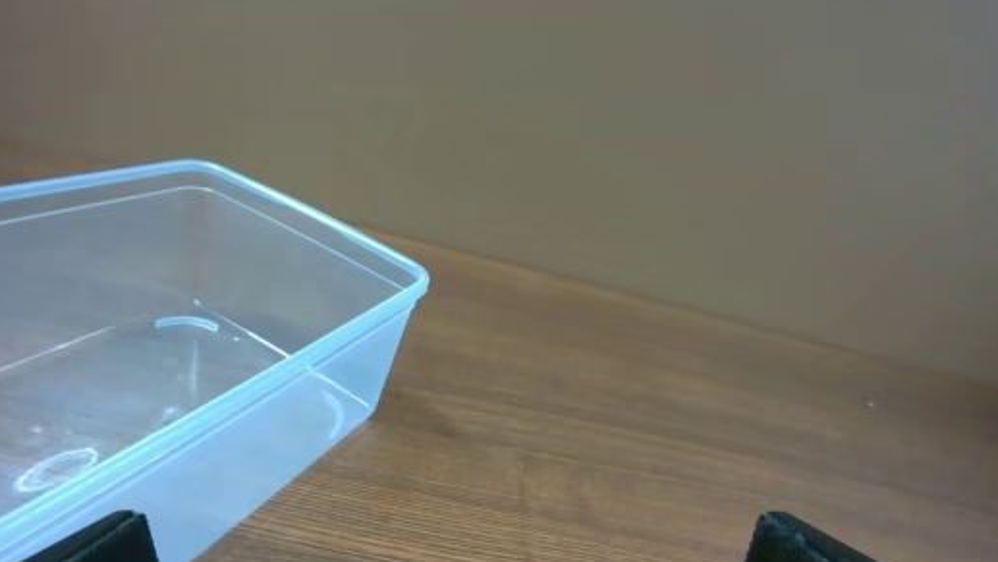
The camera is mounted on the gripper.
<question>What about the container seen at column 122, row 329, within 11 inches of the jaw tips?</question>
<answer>No</answer>
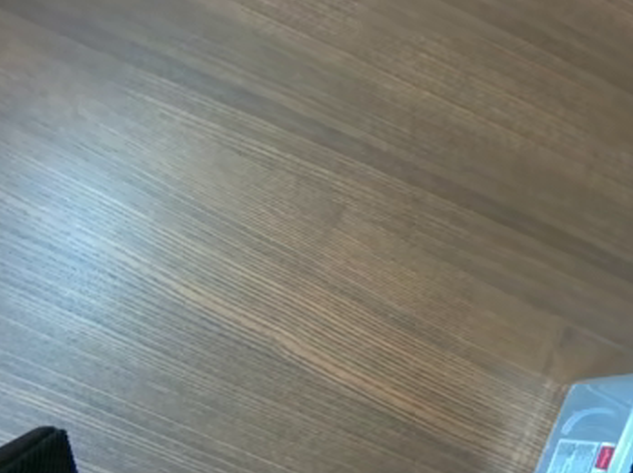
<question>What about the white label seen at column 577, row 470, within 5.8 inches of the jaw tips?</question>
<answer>No</answer>
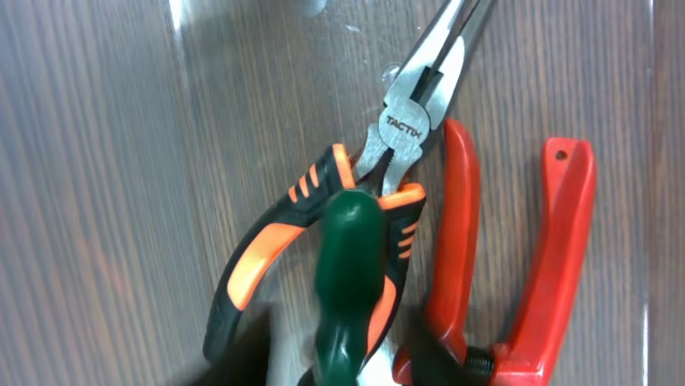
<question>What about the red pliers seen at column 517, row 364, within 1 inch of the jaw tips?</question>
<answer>No</answer>
